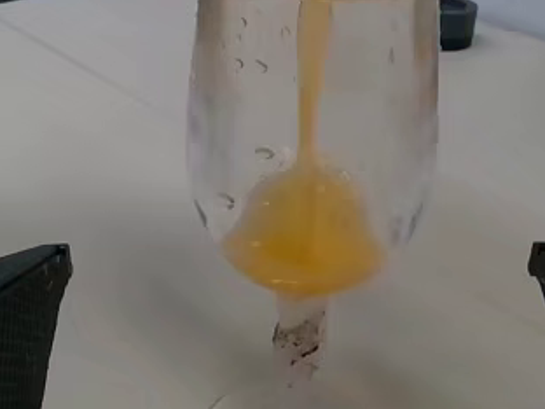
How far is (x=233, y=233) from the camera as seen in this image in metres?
0.19

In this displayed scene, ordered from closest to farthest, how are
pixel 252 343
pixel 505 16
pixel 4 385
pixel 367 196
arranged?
pixel 4 385
pixel 367 196
pixel 252 343
pixel 505 16

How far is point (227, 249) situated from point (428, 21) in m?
0.08

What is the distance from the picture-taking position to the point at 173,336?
0.30m

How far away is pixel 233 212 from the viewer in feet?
0.62

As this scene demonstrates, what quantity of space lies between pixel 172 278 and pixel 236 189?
0.16 m

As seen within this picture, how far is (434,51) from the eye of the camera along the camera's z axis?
183 mm

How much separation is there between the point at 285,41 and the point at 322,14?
10 mm

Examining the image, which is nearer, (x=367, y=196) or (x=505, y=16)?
(x=367, y=196)

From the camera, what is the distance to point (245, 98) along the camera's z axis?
172mm

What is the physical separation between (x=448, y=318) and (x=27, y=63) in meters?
0.43

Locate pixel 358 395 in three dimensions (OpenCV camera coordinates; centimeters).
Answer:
(3.4, 7.6, 27.5)

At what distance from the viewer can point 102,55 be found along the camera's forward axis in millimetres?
600

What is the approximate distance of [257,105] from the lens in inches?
6.75

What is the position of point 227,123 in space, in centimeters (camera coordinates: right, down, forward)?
(-1.2, -2.1, 17.8)

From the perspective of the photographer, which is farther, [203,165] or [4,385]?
[203,165]

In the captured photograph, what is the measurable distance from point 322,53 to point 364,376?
16.4 cm

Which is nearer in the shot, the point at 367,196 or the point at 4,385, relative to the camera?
the point at 4,385

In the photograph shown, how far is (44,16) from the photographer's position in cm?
69.5

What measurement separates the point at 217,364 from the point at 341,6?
0.18 m

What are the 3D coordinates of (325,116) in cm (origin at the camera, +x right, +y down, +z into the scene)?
(1.3, -2.2, 17.0)

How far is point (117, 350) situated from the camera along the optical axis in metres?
0.29

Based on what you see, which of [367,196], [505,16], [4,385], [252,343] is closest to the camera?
[4,385]
